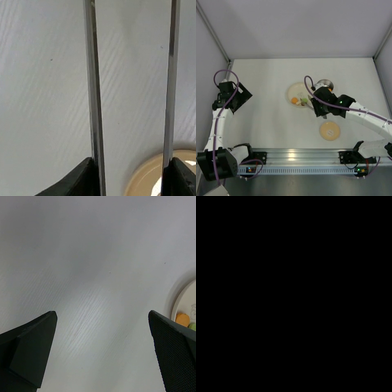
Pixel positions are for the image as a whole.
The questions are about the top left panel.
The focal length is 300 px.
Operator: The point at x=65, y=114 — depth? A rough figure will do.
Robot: ~29 centimetres
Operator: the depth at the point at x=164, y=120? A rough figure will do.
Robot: ~28 centimetres
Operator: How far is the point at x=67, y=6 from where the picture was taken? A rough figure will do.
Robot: ~28 centimetres
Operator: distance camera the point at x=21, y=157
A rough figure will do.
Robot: ~31 centimetres
